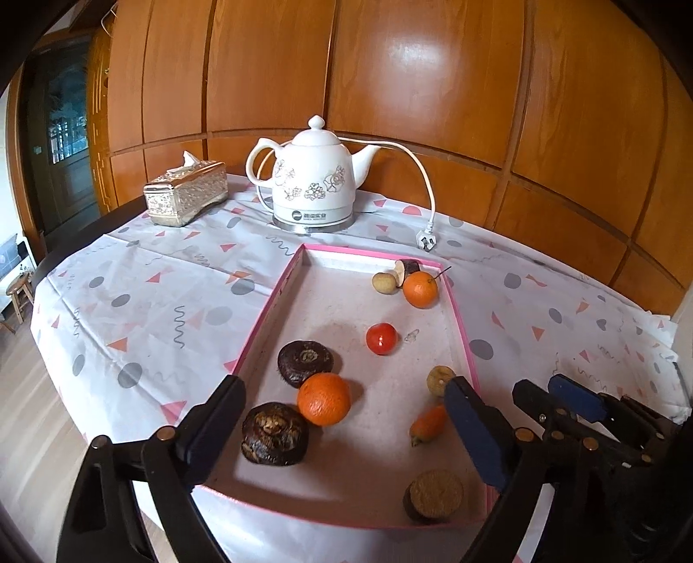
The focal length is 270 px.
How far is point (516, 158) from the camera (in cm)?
37.6
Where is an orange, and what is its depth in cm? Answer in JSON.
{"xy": [323, 401], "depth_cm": 16.3}
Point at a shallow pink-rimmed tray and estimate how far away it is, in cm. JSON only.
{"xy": [354, 474], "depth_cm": 15.4}
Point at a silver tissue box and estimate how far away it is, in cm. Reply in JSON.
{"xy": [176, 196], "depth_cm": 40.2}
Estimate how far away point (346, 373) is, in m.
0.221
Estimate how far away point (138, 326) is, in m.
0.234
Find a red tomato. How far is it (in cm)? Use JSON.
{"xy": [381, 337], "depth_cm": 22.9}
